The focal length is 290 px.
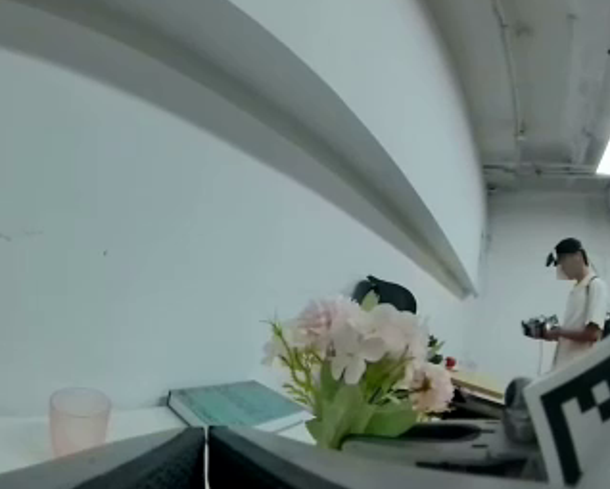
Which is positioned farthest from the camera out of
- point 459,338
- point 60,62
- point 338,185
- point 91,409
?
point 459,338

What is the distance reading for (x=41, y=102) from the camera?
306 millimetres

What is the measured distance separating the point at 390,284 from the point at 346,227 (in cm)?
33.8

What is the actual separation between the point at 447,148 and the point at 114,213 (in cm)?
196.6

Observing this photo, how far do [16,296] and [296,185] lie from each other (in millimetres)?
717

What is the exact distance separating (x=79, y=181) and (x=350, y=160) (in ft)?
2.806

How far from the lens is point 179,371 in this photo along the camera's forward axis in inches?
20.64

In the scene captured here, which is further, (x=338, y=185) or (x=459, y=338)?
(x=459, y=338)

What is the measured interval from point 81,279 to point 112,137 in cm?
25.3

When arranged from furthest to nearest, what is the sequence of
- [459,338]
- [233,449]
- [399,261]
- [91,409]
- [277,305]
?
1. [459,338]
2. [399,261]
3. [277,305]
4. [91,409]
5. [233,449]

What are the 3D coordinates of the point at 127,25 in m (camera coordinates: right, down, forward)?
(-0.295, -0.435, 0.418)

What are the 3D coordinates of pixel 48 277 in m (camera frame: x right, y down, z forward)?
(-0.381, 0.042, 0.321)

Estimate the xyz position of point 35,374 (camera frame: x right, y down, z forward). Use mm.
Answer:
(-408, 205, 290)

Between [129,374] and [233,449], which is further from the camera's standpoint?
[129,374]

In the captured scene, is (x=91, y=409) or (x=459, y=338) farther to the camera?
(x=459, y=338)

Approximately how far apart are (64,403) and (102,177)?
36.1 centimetres

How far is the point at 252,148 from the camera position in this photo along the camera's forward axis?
68.7 centimetres

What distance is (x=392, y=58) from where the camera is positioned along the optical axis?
1065mm

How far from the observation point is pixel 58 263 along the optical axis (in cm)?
33.4

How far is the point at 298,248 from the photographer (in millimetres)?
844

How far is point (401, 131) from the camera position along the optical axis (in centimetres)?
107.7

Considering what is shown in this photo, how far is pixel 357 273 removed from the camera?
117.2cm

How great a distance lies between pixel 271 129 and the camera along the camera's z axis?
74.5 cm
